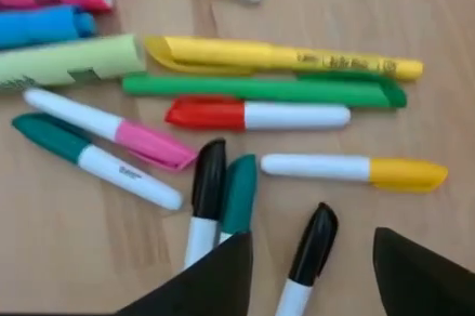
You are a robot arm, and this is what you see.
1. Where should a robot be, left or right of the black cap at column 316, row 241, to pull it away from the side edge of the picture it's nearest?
left
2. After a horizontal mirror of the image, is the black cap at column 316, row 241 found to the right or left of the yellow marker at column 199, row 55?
left
